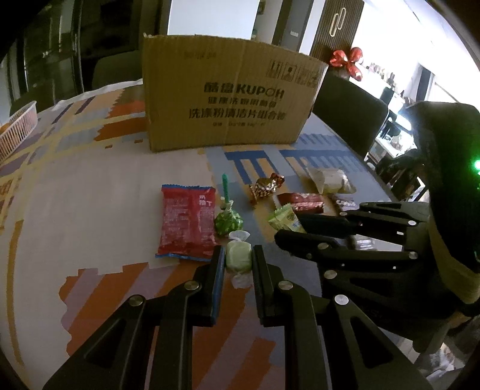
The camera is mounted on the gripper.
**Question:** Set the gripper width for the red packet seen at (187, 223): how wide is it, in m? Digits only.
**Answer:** 0.045

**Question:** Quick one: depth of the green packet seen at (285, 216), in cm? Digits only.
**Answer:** 15.9

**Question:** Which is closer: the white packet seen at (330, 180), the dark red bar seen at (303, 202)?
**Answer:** dark red bar

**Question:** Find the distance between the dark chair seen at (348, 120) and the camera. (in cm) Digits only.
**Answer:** 60.0

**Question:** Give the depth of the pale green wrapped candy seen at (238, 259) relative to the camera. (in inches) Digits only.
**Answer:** 4.7

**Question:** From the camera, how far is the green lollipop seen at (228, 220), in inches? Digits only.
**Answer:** 6.1

